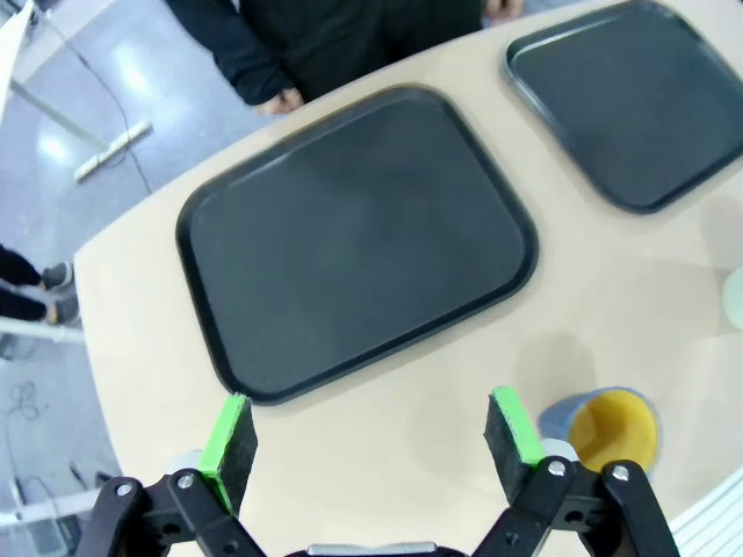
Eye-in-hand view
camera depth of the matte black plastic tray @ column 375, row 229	0.415 meters
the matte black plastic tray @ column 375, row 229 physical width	0.343 meters
